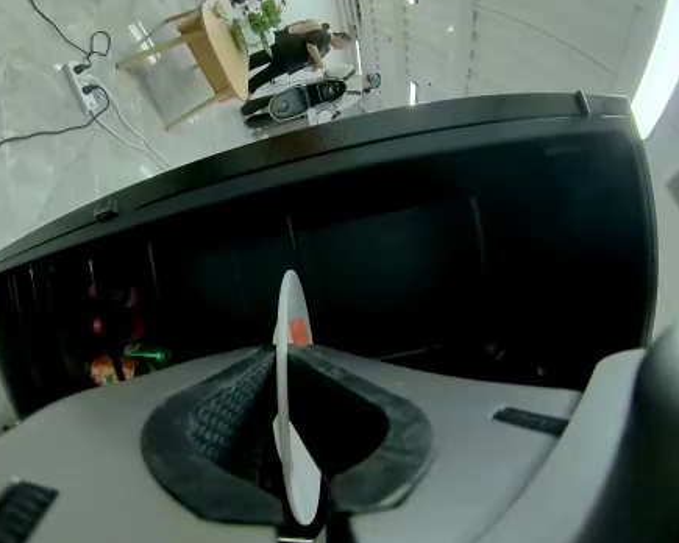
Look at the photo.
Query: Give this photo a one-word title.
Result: Gripping
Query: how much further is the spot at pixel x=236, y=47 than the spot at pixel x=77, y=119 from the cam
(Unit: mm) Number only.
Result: 457
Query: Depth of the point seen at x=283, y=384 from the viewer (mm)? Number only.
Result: 102
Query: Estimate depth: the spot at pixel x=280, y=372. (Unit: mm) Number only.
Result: 102
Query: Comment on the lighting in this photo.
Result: The room in the background is brightly lit, while the black compartment in the middle is very dark inside.
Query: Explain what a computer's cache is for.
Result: A cache keeps recently or frequently used data somewhere quick to reach so that it can be accessed faster.
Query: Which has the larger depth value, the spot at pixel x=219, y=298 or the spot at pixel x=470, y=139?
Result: spot at pixel x=219, y=298
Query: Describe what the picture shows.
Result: A gripper with dark, textured fingers holds a thin white object in front of a black compartment with a few colourful items in it, while a table with flowers and a person are visible in the bright room beyond.
